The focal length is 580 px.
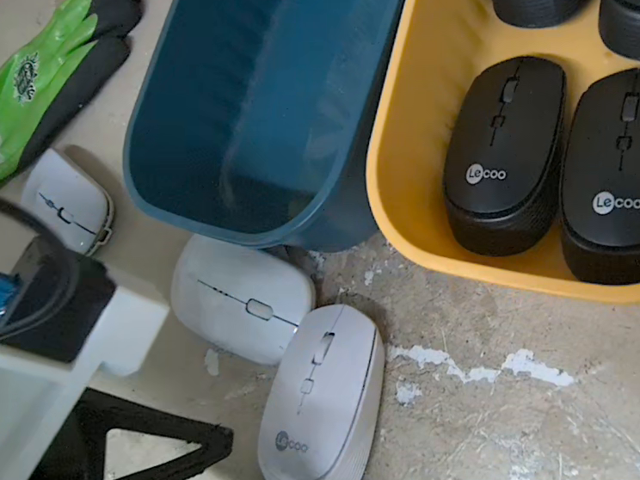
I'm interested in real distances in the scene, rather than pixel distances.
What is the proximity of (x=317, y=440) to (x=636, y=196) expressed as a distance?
0.606ft

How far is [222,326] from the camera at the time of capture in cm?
35.8

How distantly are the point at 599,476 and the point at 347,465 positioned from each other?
0.402ft

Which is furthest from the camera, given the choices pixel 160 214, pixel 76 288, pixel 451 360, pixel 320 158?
pixel 320 158

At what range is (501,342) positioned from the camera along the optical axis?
10.75 inches

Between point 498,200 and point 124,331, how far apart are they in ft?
0.513

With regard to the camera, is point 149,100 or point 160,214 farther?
point 149,100

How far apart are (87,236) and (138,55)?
0.477ft

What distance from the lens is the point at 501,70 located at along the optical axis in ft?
0.927

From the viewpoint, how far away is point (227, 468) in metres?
0.366

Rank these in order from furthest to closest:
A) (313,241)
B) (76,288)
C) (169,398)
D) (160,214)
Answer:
1. (169,398)
2. (160,214)
3. (313,241)
4. (76,288)

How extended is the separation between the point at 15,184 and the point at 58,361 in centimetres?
40.3

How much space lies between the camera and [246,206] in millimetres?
398

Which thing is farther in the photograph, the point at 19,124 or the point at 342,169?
the point at 19,124

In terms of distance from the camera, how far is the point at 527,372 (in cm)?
26.1

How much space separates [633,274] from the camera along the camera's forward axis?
8.58 inches

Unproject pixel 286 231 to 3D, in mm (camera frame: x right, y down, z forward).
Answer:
(-12, -3, 287)

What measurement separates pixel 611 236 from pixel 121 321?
18.8cm

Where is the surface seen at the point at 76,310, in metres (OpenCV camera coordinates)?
(-0.077, 0.022, 0.228)

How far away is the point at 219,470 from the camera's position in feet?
1.211

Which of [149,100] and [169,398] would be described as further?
[169,398]

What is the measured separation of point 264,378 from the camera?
0.364m

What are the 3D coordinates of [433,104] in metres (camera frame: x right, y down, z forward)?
(0.058, -0.063, 0.287)
